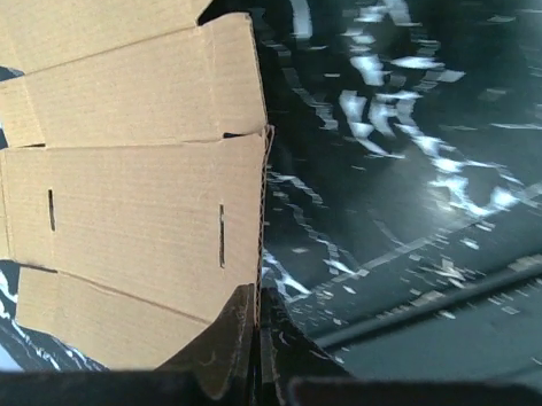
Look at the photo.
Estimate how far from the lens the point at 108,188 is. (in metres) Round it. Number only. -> 0.25
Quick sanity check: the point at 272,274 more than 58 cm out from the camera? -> no
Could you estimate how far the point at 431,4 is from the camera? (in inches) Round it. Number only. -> 7
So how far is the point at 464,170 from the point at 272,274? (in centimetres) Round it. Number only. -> 13
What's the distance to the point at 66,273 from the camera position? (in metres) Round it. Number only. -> 0.29
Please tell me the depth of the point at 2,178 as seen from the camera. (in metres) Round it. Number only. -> 0.33
